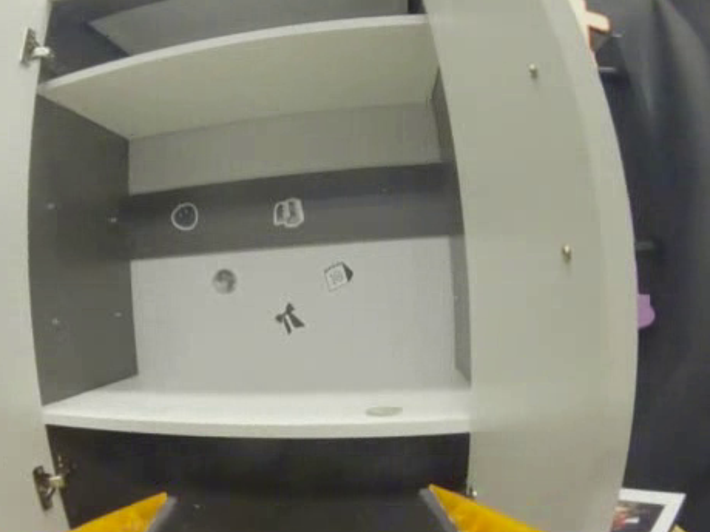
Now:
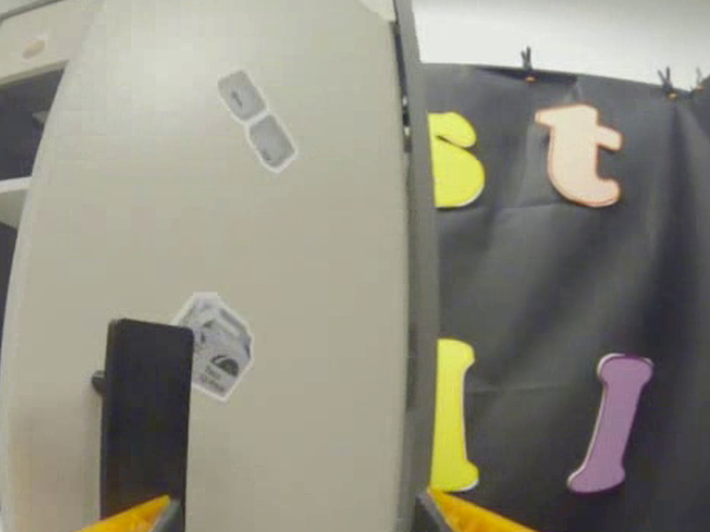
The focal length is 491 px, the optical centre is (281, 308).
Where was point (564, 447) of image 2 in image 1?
hidden
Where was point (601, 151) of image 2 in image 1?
[593, 33]
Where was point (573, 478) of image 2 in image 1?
hidden
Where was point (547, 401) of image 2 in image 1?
hidden
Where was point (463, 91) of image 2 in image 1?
out of view
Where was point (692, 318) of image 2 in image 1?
[694, 176]
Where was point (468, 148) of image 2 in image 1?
hidden
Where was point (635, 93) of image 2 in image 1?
out of view
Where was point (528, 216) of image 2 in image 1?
hidden
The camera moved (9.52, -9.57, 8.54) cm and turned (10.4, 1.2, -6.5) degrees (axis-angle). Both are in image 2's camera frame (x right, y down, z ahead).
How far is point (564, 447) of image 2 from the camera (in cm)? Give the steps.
Same point in image 1: hidden, so can't triangulate
Depth ≈ 70.6 cm
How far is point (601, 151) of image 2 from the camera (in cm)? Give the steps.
Same point in image 1: (593, 33)
Lens distortion: too large to triangulate
Depth ≈ 77.7 cm
